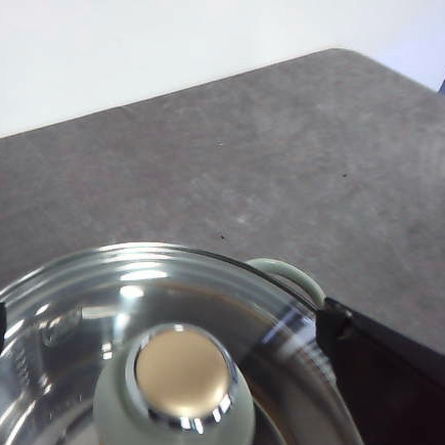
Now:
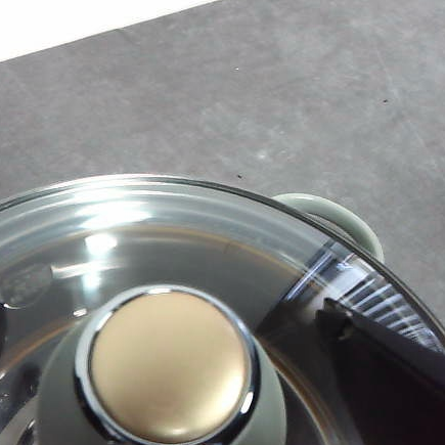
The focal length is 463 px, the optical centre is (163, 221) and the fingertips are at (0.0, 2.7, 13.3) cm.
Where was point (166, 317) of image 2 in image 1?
[181, 344]
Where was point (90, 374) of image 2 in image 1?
[135, 378]
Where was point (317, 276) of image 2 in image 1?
[285, 327]
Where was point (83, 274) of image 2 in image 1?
[107, 317]
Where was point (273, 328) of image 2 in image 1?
[253, 367]
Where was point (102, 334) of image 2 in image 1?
[142, 353]
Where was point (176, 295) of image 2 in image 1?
[186, 330]
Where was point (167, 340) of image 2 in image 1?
[181, 358]
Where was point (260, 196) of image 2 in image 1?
[238, 262]
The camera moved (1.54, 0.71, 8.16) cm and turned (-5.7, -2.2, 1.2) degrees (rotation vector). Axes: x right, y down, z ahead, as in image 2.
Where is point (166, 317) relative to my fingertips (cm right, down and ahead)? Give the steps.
Match in image 1: (181, 344)
Lens distortion: small
With the camera's turn undone = (181, 344) rotated by (5.7, 2.2, -1.2) degrees = (200, 295)
Parallax in x = 200 − 166 = 34 px
Pixels from centre = 200 − 163 = 37 px
Depth = (focal length × move right − pixels from centre × move ahead) ÷ parallax = (463 × 1.54 − 37 × 8.16) ÷ 34 = (713.02 − 301.92) ÷ 34 = 411.1 ÷ 34 = 12.1 cm
Right of the camera = (x − centre x) × depth ÷ focal length = (166 − 163) × 12.1 ÷ 463 = 0.1 cm
Down from the camera = (y − centre y) × depth ÷ focal length = (317 − 221) × 12.1 ÷ 463 = 2.5 cm
Offset = (right, down, depth) − fingertips = (0.1, 2.5, 12.1) − (0.0, 2.7, 13.3) = (0.1, -0.2, -1.2) cm
Between the fingers? yes
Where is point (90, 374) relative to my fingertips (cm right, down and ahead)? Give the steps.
Match in image 1: (135, 378)
Lens distortion: small
With the camera's turn undone = (135, 378) rotated by (5.7, 2.2, -1.2) degrees = (156, 328)
Parallax in x = 156 − 90 = 66 px
Pixels from centre = 156 − 163 = -7 px
Depth = (focal length × move right − pixels from centre × move ahead) ÷ parallax = (463 × 1.54 − (-7) × 8.16) ÷ 66 = (713.02 − (-57.12)) ÷ 66 = 770.14 ÷ 66 = 11.7 cm
Right of the camera = (x − centre x) × depth ÷ focal length = (90 − 163) × 11.7 ÷ 463 = -1.8 cm
Down from the camera = (y − centre y) × depth ÷ focal length = (374 − 221) × 11.7 ÷ 463 = 3.9 cm
Offset = (right, down, depth) − fingertips = (-1.8, 3.9, 11.7) − (0.0, 2.7, 13.3) = (-1.8, 1.2, -1.6) cm
Between the fingers? yes
